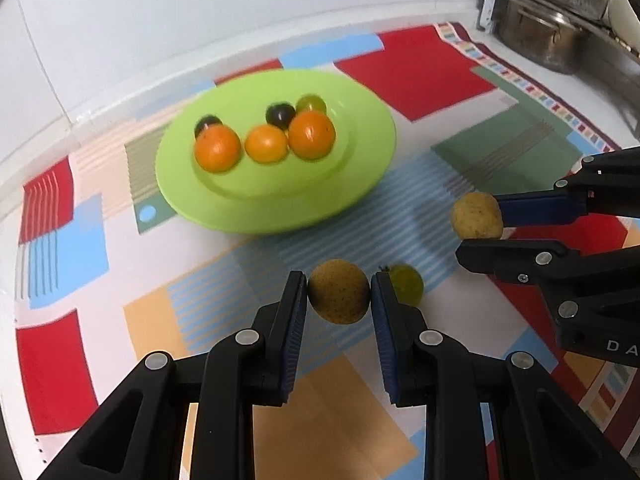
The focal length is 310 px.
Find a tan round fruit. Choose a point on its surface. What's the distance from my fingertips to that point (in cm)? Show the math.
Where the fingertips would meet: at (337, 282), depth ≈ 13.1 cm
Tan round fruit: at (337, 283), depth ≈ 11.7 cm
Forward = object depth - fingertip depth = 11.7 - 13.1 = -1.4 cm
Right of the fingertips ≈ 0.0 cm
Down from the fingertips ≈ -0.3 cm
Distance = √(forward² + right² + down²) = √((-1.4)² + 0.0² + (-0.3)²) = 1.4 cm
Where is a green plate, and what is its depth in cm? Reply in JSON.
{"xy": [287, 194], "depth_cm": 23.2}
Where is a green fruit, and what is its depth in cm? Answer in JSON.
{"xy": [406, 281], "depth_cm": 17.2}
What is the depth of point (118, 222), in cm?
22.0
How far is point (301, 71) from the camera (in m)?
0.324
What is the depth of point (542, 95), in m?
0.361
